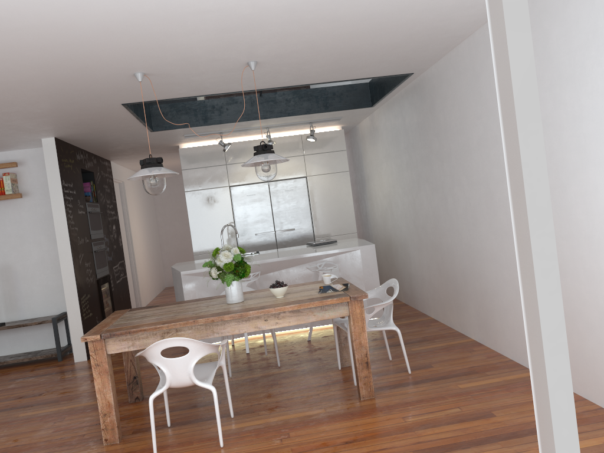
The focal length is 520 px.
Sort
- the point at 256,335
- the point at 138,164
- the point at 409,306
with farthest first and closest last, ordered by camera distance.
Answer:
the point at 138,164, the point at 409,306, the point at 256,335

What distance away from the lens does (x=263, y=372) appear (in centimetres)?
454

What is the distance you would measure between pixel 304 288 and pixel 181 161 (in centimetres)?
392

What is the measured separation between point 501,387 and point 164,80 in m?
3.34

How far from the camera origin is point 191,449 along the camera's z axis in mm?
3193

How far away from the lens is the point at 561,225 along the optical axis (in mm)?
3176

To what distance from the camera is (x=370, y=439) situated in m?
3.00

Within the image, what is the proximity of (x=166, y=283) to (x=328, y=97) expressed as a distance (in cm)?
710

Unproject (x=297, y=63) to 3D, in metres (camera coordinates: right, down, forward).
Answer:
(-0.03, -1.29, 4.12)

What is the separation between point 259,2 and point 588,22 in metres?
1.73

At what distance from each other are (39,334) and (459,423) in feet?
17.1

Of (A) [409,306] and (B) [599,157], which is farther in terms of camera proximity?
(A) [409,306]

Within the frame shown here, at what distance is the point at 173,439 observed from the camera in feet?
11.1

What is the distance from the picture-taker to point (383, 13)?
326 cm

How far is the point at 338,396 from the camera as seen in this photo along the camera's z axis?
12.3 feet

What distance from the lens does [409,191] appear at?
5920mm

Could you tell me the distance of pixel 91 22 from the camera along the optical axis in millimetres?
2816

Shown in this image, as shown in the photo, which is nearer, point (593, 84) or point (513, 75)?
point (513, 75)

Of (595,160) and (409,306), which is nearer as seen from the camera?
(595,160)

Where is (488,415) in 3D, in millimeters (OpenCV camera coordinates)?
(1111, 1125, 3112)

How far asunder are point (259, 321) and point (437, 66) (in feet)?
9.17

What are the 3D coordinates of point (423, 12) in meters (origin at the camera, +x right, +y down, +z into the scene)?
(0.78, -1.37, 3.35)

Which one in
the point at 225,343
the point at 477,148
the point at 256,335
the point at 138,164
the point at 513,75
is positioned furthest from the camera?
the point at 138,164
